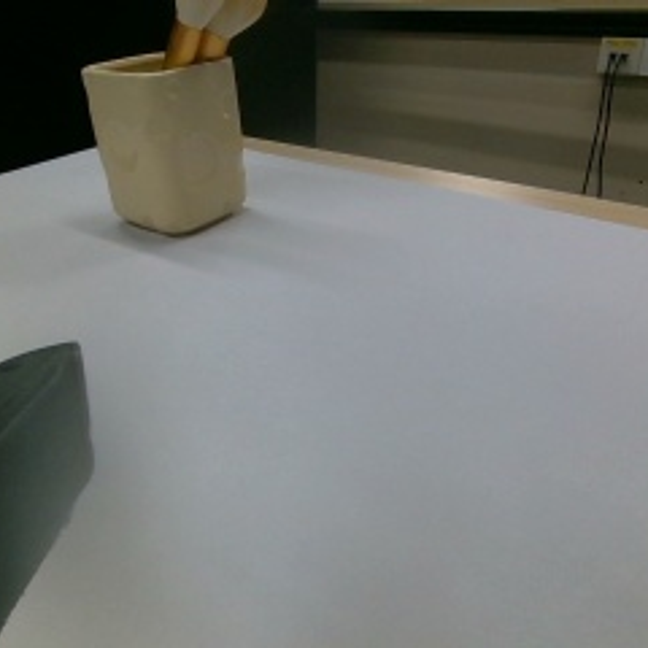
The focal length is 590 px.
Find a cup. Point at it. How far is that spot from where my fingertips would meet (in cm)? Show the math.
Where the fingertips would meet: pixel (366, 357), depth ≈ 11.2 cm
Cup: pixel (163, 112), depth ≈ 36.4 cm
Forward = object depth - fingertip depth = 36.4 - 11.2 = 25.2 cm
Right of the fingertips ≈ -10.6 cm
Down from the fingertips ≈ -13.8 cm
Total distance = √(forward² + right² + down²) = √(25.2² + (-10.6)² + (-13.8)²) = 30.6 cm
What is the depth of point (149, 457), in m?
0.23
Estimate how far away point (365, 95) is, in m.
1.67
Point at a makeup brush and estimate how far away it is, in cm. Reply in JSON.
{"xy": [193, 28], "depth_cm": 36.6}
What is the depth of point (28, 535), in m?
0.07
